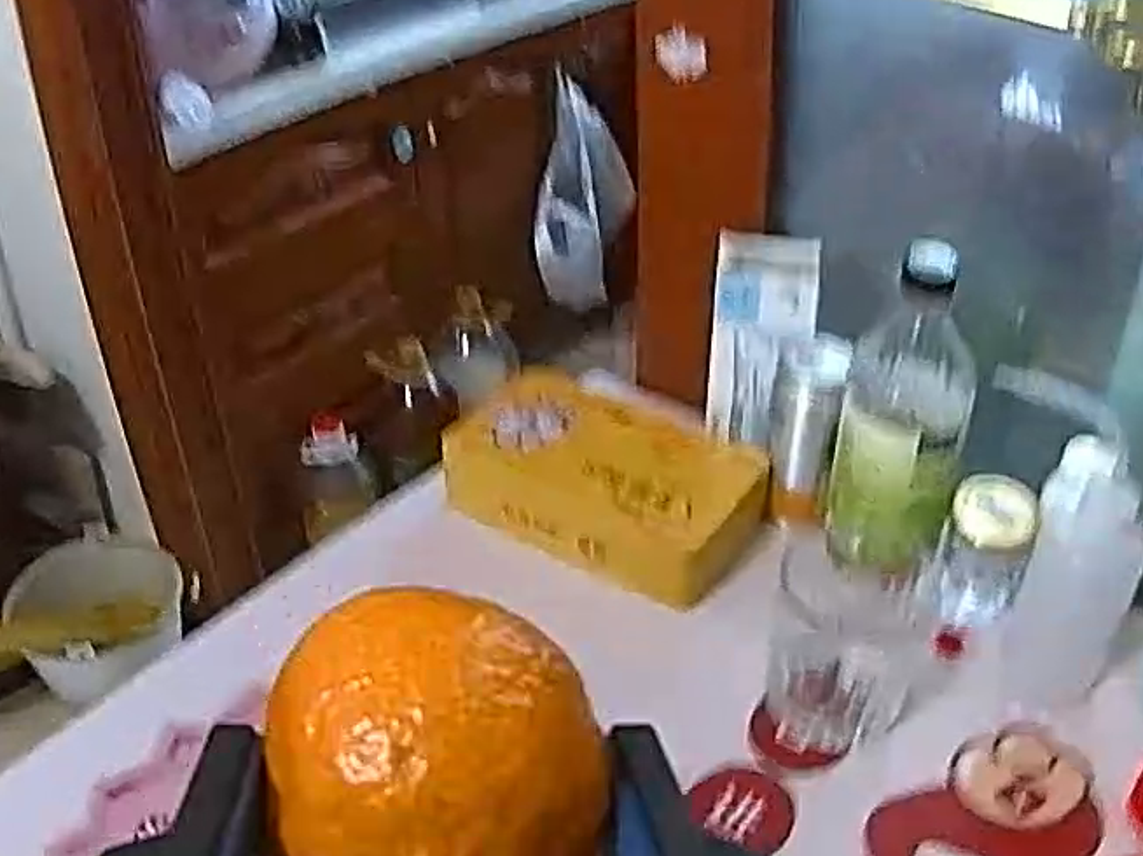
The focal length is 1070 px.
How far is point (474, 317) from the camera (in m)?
1.762
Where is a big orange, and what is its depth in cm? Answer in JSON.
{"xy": [430, 741], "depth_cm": 10.0}
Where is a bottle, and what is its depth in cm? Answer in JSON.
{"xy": [916, 379], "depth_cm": 52.0}
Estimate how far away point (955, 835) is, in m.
0.453
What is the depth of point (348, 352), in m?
1.666
